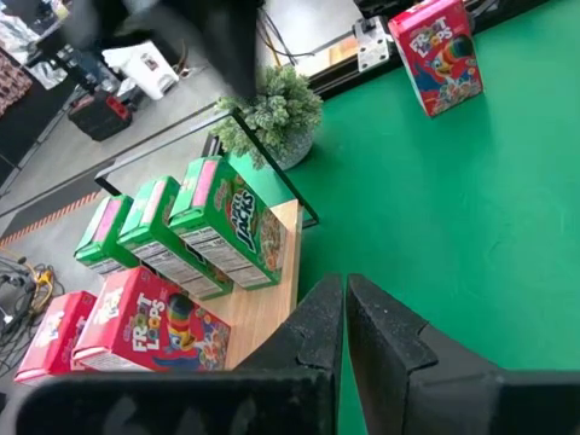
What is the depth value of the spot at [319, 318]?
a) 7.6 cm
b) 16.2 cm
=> a
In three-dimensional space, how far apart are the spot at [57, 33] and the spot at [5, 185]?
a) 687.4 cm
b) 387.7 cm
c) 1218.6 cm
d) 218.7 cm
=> d
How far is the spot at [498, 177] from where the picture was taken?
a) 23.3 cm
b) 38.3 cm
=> b
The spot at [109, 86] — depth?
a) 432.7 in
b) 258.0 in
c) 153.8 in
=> c
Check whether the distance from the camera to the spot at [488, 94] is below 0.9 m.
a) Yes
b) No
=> a
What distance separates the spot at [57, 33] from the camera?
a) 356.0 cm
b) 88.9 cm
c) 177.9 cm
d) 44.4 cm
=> a
